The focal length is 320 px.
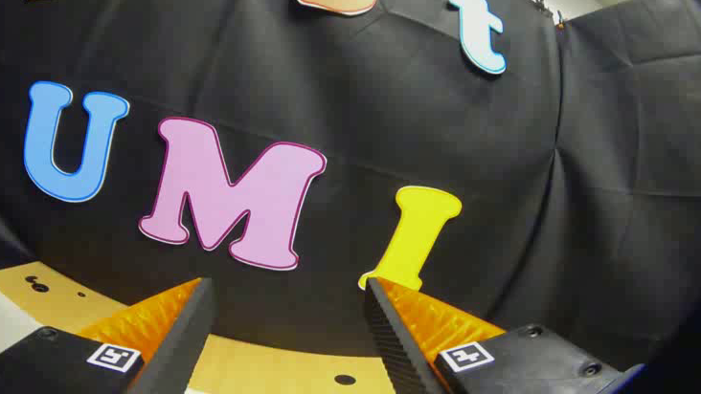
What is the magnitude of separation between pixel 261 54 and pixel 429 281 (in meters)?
0.65

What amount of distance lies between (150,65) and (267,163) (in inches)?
13.30

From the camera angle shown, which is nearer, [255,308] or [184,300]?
[184,300]

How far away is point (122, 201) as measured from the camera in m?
0.51

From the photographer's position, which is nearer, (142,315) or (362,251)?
(142,315)

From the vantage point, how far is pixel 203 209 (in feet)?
1.76

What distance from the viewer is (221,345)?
0.58m

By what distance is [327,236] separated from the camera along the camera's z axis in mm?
597

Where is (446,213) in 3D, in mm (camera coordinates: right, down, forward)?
(205, 45, 630)

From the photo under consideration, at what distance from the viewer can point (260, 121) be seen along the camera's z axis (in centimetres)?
52.6

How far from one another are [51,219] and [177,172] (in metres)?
0.40

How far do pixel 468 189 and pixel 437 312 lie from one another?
571mm

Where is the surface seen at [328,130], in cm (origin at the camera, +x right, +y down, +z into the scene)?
(-3.8, -13.8, 55.0)

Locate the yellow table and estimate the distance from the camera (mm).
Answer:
(281, 371), 547 mm

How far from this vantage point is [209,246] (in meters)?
0.56

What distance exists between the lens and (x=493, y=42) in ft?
1.92

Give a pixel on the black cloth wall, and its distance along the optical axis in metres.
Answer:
(338, 103), 0.542 metres

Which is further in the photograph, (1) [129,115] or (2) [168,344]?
(1) [129,115]

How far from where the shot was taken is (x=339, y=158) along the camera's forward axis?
0.56 metres
